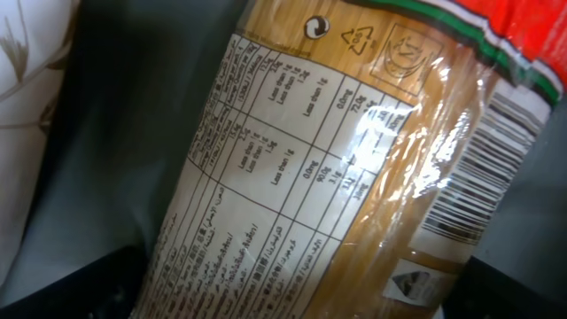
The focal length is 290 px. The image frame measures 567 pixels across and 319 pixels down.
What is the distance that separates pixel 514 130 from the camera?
0.221ft

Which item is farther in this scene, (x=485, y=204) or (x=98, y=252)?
(x=98, y=252)

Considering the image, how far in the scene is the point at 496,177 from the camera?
7.0 centimetres

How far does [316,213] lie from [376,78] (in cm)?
3.2

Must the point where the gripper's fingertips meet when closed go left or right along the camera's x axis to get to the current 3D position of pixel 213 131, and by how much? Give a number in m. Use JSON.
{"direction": "left", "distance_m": 0.017}

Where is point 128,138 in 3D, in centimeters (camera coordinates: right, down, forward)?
(-5.0, -0.7, 9.2)

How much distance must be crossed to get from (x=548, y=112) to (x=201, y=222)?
91 millimetres

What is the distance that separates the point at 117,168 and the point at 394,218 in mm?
85

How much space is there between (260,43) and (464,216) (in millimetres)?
64

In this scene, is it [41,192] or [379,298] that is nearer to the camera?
[379,298]

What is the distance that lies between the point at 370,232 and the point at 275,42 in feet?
0.16

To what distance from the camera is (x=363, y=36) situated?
0.06 meters

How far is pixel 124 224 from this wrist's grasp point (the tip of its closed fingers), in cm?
5.4

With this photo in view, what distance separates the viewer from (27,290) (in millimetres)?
98

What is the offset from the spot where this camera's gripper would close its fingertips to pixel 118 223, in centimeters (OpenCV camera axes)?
(-5.5, -1.3, 0.0)

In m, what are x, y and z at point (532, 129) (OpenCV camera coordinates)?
(0.061, -0.008, 0.070)

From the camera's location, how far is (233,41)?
0.07 m

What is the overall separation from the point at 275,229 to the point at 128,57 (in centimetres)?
7.0

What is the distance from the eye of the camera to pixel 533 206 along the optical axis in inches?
3.91

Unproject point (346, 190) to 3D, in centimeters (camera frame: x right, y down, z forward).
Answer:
(1.4, 0.6, 6.3)

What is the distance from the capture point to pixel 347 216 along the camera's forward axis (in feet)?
0.21

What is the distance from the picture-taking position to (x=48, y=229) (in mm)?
95

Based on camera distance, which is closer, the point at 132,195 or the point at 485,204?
the point at 485,204

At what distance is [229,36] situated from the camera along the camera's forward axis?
88mm
